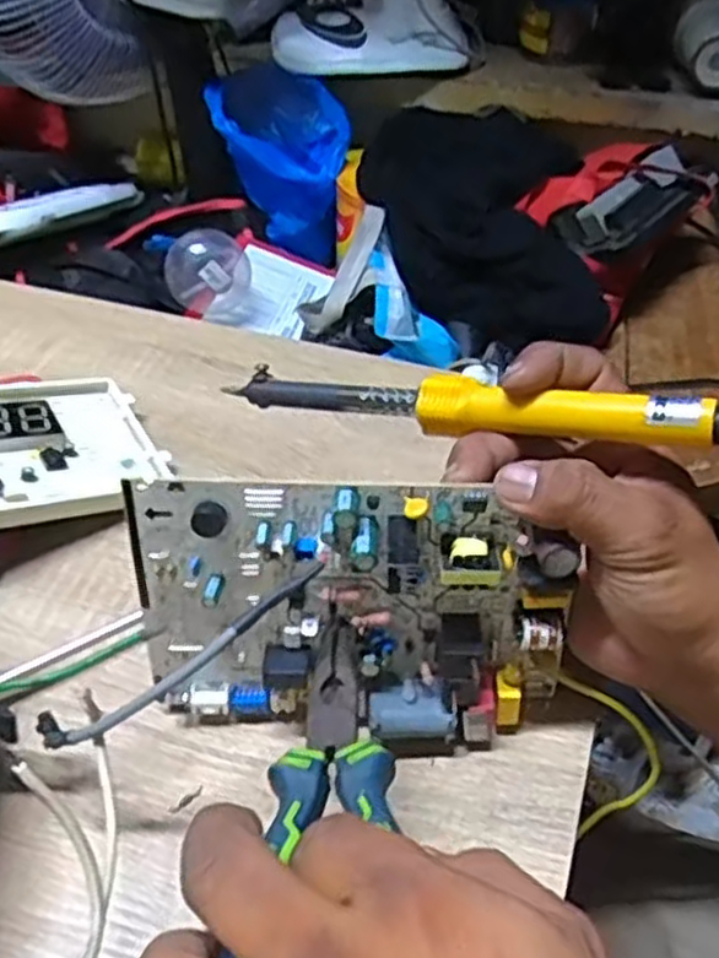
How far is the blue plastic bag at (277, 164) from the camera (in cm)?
116.3
